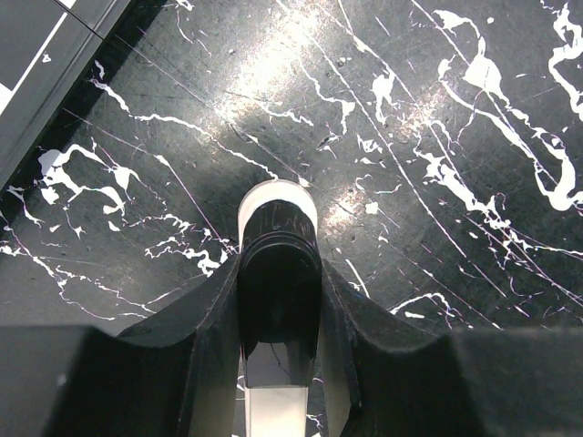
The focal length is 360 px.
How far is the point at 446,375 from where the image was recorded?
1.60 inches

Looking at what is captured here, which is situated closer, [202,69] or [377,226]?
[202,69]

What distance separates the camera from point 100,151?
0.158 metres

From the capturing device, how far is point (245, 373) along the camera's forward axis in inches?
5.29

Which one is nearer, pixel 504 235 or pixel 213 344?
pixel 213 344

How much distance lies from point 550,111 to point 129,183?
20.4 centimetres

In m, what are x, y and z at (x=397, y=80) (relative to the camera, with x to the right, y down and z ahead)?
(0.051, -0.064, 0.162)

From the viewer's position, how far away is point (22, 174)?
0.157m

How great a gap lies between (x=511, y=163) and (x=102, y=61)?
196 mm

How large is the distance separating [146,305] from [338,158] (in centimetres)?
11.8

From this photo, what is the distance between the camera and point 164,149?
16.0 centimetres

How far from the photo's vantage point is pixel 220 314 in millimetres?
92

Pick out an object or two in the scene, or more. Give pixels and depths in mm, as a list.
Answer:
- dark grey-black desk stapler (278, 272): 113 mm

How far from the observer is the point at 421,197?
0.176 metres

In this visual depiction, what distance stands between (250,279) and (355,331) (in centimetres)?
4.8

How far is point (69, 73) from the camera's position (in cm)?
13.2

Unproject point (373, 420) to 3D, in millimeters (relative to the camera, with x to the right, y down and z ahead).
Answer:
(17, 38, 67)
